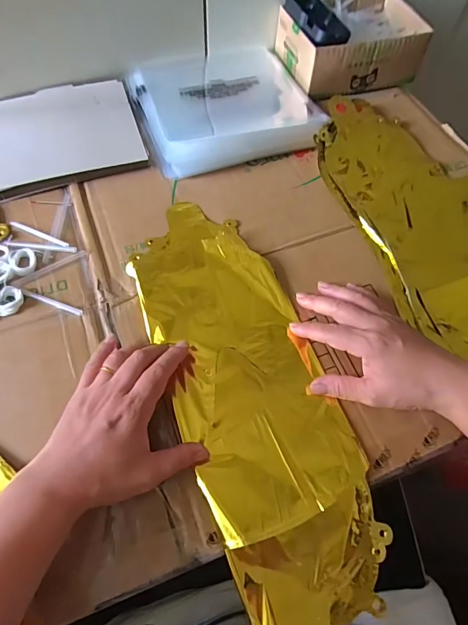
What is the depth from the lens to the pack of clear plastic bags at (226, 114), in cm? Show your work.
Opposite edges: (151, 156), (326, 113)
Physical span parallel to the image plane ≈ 24.9 cm
Span in the image = √((326 - 151)² + (156 - 113)²) = 180 px
Focal length ≈ 380 px
Depth = focal length · physical span / span in the image = 380 · 24.9 / 180 = 52.6 cm
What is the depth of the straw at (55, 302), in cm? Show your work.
Opposite edges: (21, 291), (83, 314)
Physical span parallel to the image plane ≈ 6.6 cm
Span in the image = √((83 - 21)² + (314 - 291)²) = 66 px
Depth = focal length · physical span / span in the image = 380 · 6.6 / 66 = 38.0 cm
